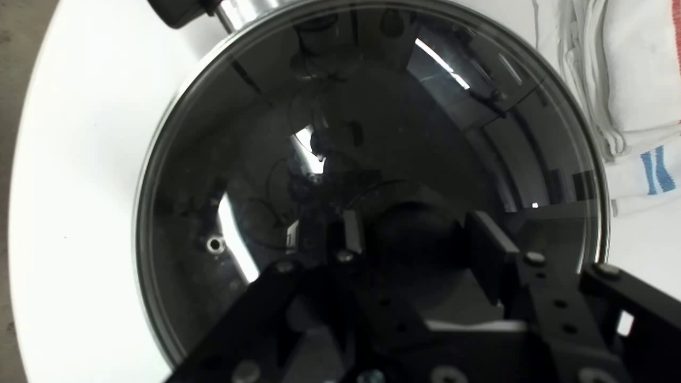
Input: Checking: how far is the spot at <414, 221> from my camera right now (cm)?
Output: 15.3 centimeters.
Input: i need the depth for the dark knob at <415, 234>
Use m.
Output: 0.152 meters.
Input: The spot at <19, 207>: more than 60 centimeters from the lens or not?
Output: No.
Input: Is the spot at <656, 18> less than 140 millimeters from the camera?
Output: No.
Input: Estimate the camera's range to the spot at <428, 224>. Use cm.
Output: 15.3 centimeters.
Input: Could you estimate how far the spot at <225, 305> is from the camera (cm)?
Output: 19.7 centimeters.
